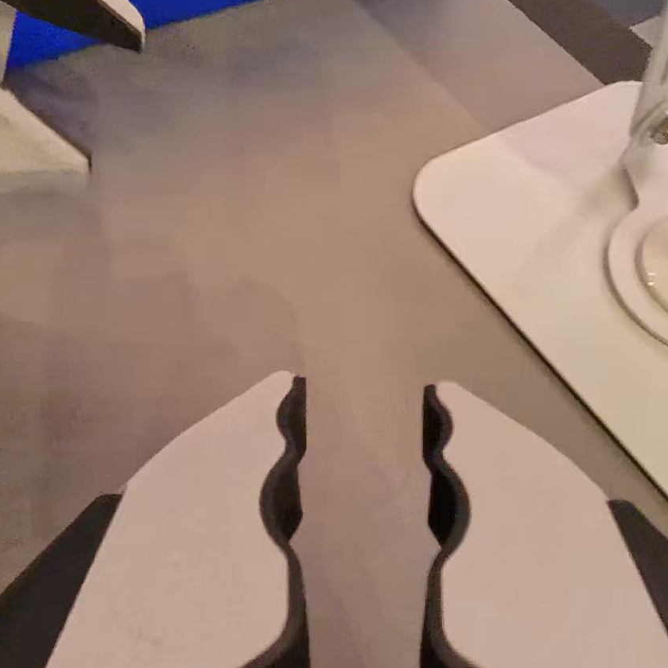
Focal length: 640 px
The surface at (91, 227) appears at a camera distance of 27.1 cm.
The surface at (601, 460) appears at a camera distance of 22.2 cm.
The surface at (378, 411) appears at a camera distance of 22.9 cm.
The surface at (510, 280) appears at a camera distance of 26.4 cm.
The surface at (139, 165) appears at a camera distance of 29.3 cm.
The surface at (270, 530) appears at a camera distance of 8.7 cm.
